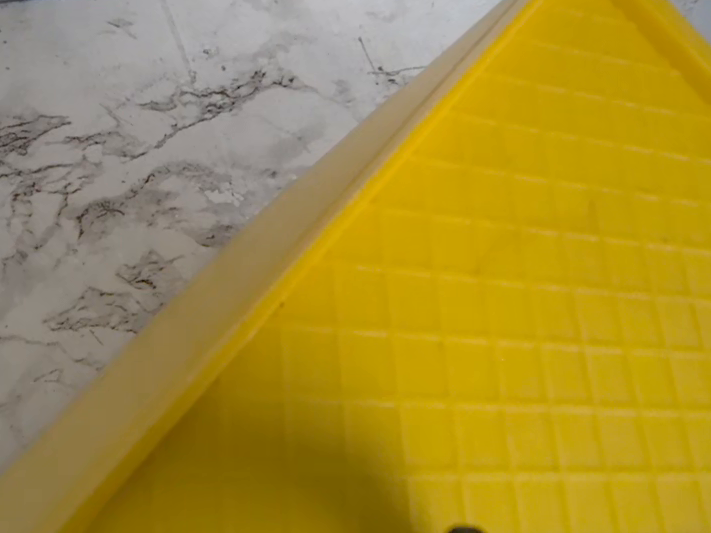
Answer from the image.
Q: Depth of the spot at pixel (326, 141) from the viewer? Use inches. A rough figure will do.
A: 16
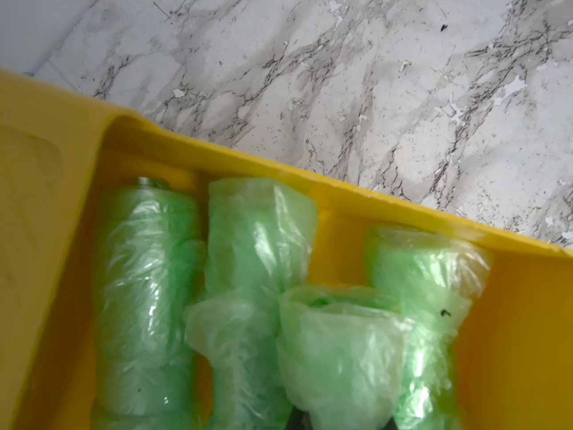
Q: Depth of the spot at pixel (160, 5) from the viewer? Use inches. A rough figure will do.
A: 14
